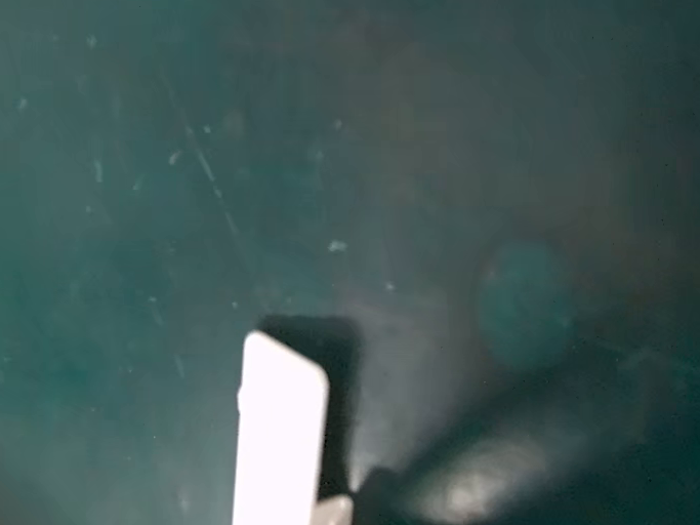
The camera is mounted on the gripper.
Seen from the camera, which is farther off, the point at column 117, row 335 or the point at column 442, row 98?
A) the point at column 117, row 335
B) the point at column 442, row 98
A
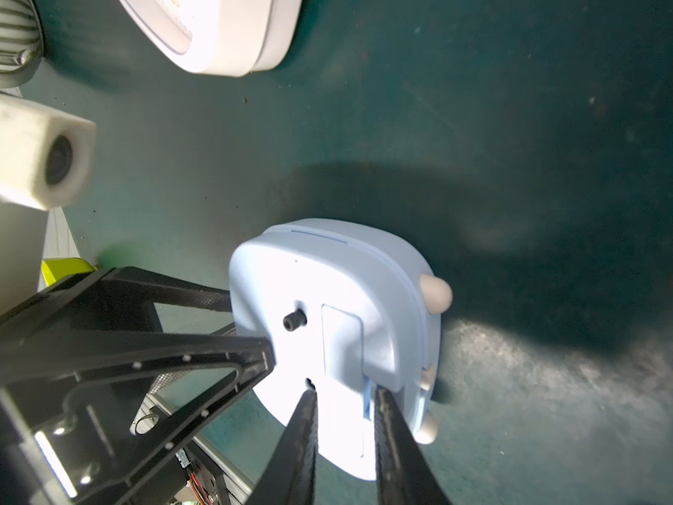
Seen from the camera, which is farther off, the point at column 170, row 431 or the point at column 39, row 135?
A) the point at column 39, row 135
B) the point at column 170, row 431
B
